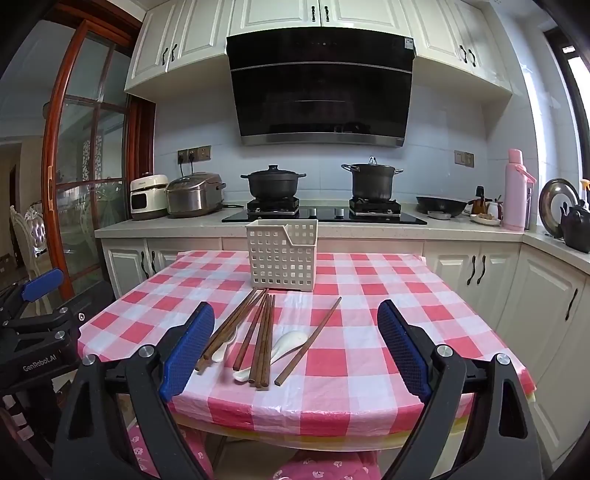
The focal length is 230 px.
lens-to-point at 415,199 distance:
124.0 cm
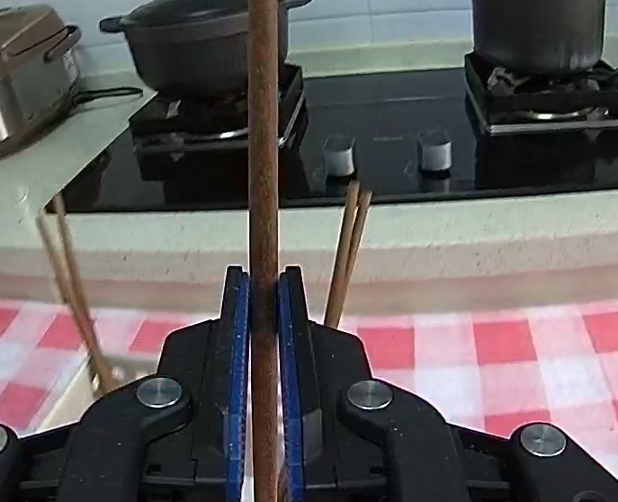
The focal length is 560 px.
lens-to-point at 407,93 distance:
80.7 cm
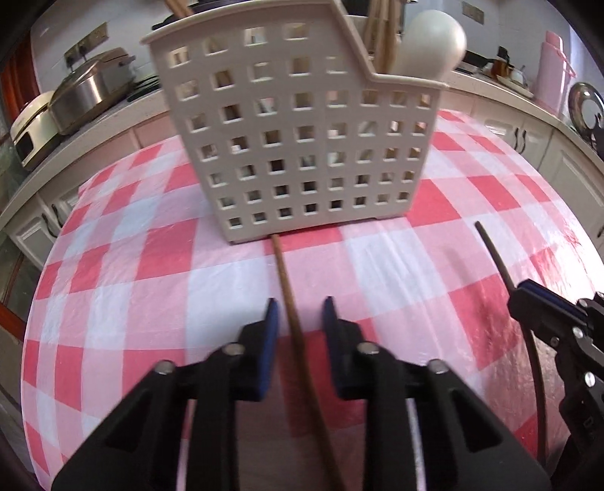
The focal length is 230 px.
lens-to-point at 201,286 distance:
14.7 cm
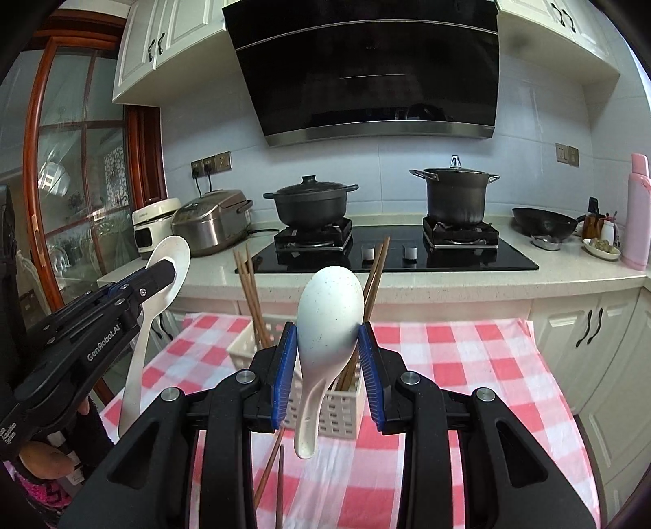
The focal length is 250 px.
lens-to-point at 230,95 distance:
92.4 cm
